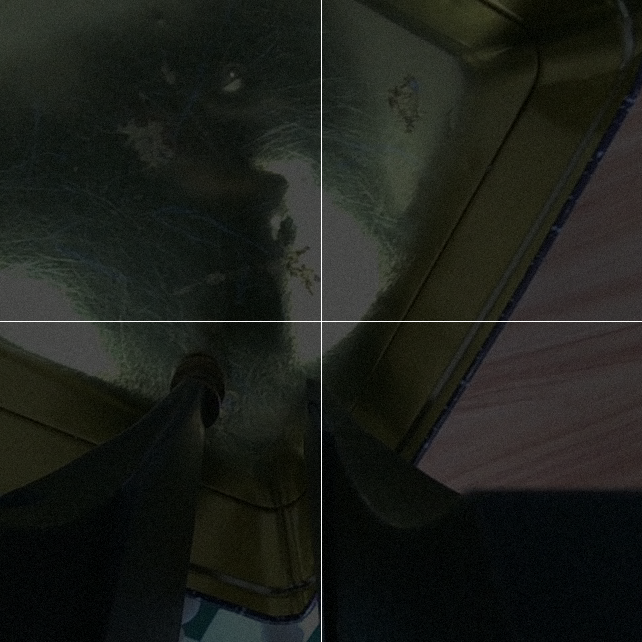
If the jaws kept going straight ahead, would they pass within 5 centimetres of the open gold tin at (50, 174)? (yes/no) no
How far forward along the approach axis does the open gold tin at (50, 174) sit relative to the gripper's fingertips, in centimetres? 5.5 centimetres
